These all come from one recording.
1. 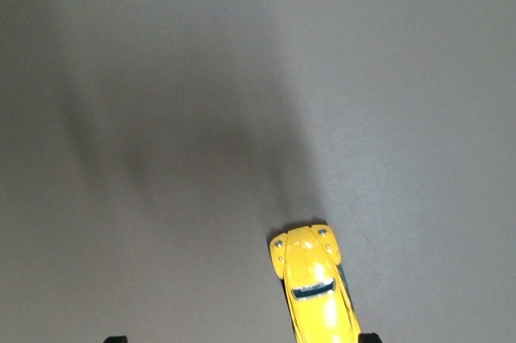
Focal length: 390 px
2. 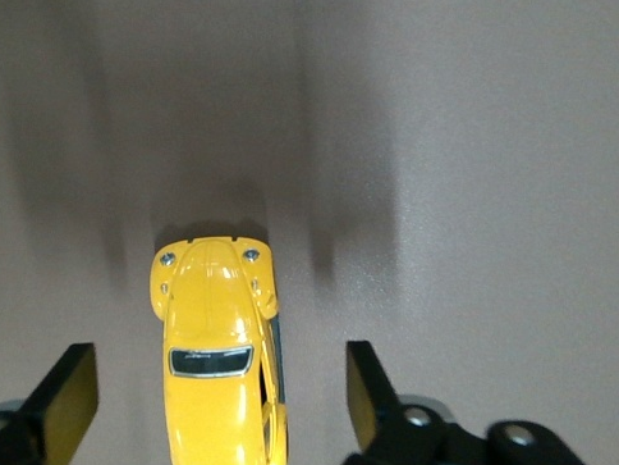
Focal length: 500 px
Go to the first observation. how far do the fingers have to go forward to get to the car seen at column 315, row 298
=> 8.3 cm forward.
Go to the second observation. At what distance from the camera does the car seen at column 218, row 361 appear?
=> The car seen at column 218, row 361 sits about 16.1 cm away.
